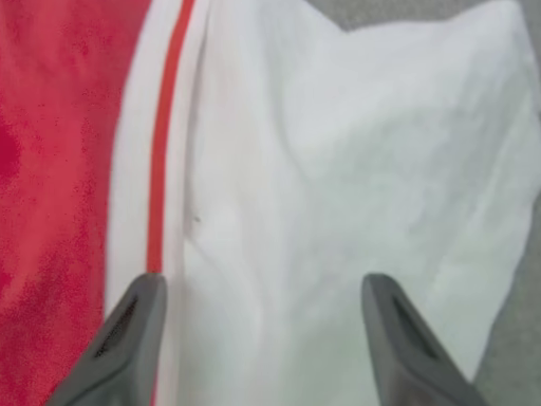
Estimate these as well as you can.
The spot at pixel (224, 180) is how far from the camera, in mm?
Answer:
Roughly 131 millimetres from the viewpoint.
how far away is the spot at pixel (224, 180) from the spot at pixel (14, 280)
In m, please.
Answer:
About 0.059 metres.
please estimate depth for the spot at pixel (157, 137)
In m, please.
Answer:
That's 0.133 metres.
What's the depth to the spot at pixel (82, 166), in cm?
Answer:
Depth: 13.0 centimetres.
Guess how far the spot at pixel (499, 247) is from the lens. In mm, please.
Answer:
That's 128 millimetres.
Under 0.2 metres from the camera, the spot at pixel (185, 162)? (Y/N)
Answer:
Y
